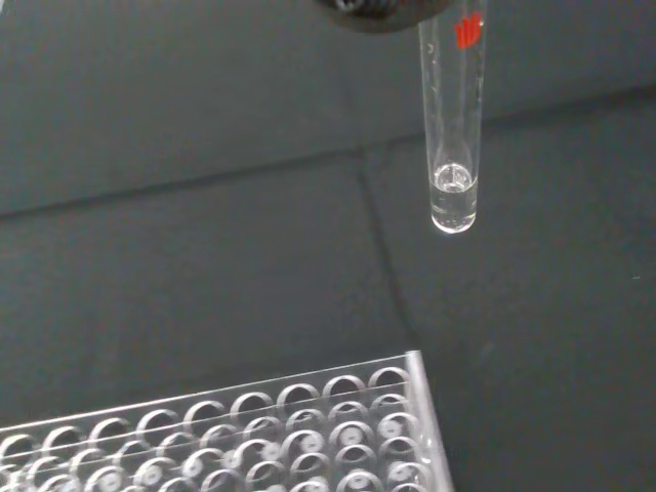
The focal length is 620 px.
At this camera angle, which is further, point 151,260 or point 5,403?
point 151,260

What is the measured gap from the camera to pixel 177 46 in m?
0.610

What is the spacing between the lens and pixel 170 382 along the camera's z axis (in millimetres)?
403

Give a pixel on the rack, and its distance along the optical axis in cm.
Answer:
(237, 436), 37.7 cm

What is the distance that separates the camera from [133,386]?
403mm

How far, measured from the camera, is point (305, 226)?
1.543 ft

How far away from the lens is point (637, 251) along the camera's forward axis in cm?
42.8

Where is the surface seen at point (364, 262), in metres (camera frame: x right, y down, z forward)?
(0.024, 0.011, 0.447)

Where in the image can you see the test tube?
[451, 134]

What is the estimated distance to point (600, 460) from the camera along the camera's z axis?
35.2 centimetres

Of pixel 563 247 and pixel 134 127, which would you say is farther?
pixel 134 127

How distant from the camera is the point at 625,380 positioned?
1.238 ft

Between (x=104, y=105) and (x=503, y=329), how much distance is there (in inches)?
15.66

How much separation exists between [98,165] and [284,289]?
0.674 ft

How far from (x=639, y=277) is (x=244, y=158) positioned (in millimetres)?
306

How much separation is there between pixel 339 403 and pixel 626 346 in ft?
0.592

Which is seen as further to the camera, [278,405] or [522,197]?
[522,197]

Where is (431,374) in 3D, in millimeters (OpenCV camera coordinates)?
(62, 79, 389)

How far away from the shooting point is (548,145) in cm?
49.2
